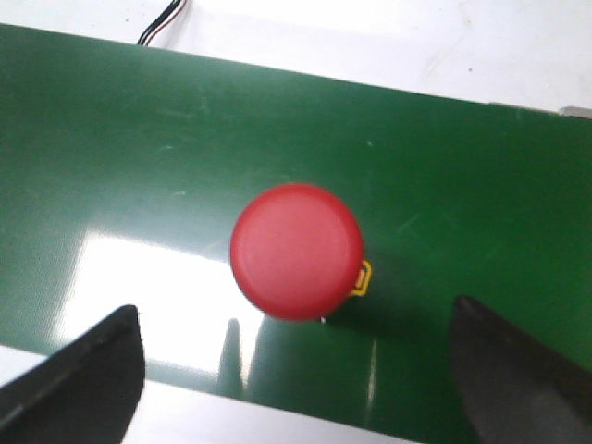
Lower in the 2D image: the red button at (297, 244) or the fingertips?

the fingertips

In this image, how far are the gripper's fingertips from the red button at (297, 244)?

approx. 2.6 centimetres

